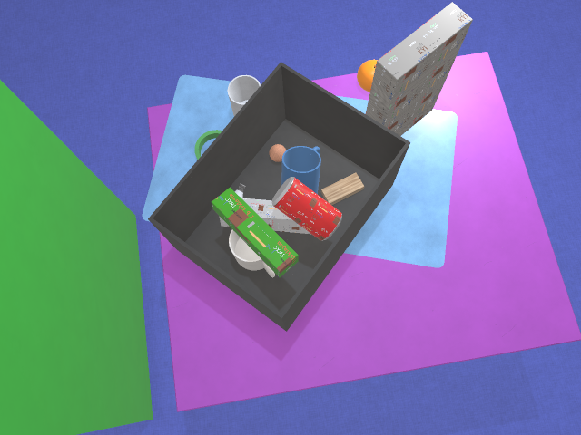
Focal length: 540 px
- depth reading for the block at x=342, y=188 (mm): 1180
- depth reading for the box at x=255, y=232 (mm): 982
- depth reading for the can at x=307, y=208 (mm): 970
- depth reading for the spot at pixel x=343, y=203 (mm): 1190
